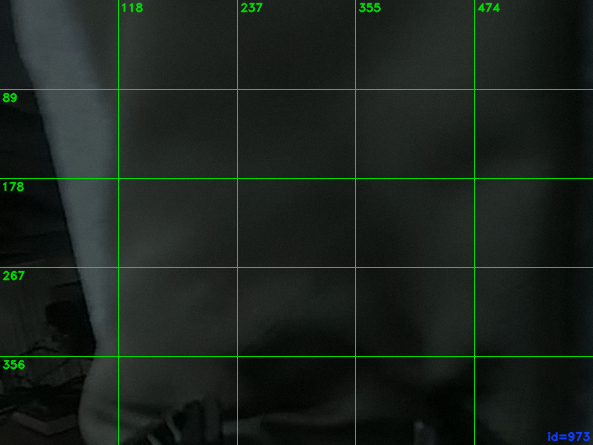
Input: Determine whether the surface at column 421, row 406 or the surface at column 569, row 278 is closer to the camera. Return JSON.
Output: {"answer": "surface at column 569, row 278"}
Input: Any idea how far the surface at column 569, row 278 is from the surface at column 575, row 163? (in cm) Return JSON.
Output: {"answer_cm": 1.6}
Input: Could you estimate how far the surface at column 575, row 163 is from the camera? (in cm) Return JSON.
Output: {"answer_cm": 10.1}
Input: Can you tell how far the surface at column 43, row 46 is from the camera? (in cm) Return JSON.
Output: {"answer_cm": 27.6}
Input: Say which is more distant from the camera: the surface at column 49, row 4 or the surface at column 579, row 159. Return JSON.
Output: {"answer": "surface at column 49, row 4"}
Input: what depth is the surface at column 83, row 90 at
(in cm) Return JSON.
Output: {"answer_cm": 25.0}
